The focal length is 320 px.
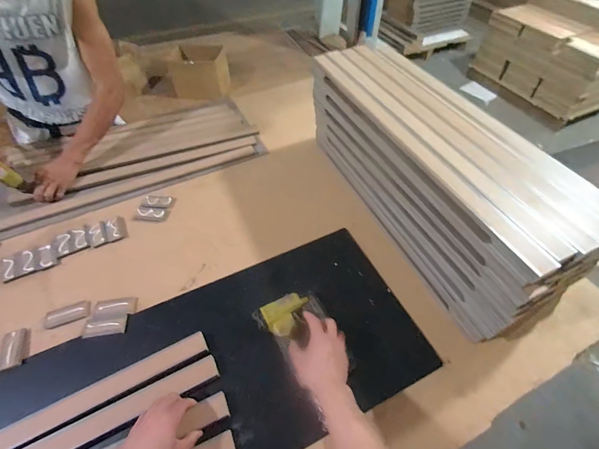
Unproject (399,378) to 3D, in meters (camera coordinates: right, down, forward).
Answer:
(0.192, 0.296, 0.606)

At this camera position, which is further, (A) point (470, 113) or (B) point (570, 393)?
(B) point (570, 393)

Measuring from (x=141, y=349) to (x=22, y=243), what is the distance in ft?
1.318

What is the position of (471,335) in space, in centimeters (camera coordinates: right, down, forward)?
(32.7, 21.2, 60.1)

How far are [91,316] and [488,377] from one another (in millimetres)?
809

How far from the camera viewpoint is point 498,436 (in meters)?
1.258

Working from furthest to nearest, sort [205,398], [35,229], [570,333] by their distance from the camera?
[35,229] > [570,333] > [205,398]

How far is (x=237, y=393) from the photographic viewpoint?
1.913 ft

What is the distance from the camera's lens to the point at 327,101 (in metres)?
0.824

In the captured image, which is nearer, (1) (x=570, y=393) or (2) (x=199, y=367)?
(2) (x=199, y=367)

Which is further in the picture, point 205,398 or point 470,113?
point 470,113

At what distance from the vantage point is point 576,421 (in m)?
1.232

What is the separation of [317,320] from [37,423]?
1.677 ft

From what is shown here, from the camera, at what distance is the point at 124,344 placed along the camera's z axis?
64.9 centimetres

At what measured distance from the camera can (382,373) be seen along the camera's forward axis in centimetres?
61.4

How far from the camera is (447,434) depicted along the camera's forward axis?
0.559 meters

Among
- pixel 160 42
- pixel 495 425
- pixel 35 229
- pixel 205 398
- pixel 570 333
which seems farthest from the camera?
pixel 160 42

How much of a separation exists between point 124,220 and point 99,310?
0.252 meters

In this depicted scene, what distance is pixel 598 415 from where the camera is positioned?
1253 millimetres

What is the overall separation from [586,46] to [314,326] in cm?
270.4

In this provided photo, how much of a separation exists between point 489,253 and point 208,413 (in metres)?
0.536

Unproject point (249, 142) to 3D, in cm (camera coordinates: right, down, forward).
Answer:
(-15.9, -26.3, 101.1)

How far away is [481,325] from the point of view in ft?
1.890
